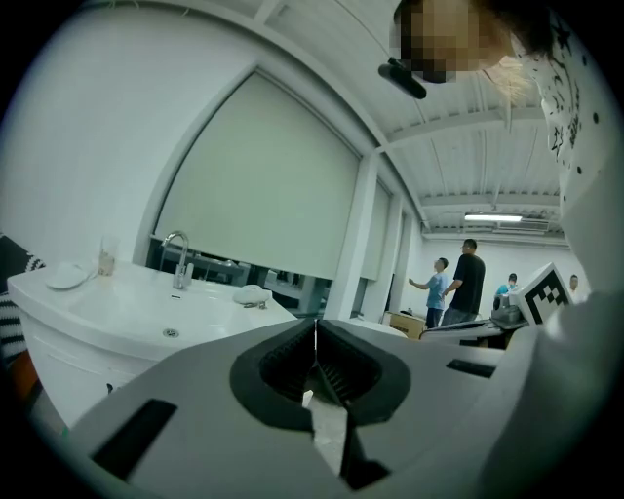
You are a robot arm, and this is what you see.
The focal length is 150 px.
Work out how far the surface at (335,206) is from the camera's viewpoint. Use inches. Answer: I'd estimate 58.7 inches.
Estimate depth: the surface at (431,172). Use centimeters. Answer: Maybe 186.0 centimeters.
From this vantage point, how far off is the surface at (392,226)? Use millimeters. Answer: Roughly 2236 millimeters from the viewpoint.
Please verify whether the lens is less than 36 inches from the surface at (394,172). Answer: Nope.
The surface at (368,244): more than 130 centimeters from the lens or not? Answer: Yep.
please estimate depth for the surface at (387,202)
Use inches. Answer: The depth is 90.0 inches.
